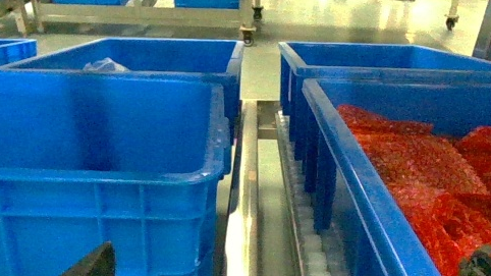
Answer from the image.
Operator: What direction, left or right, puts the gripper in line with the crate located at (32, 212)?
Robot: Left
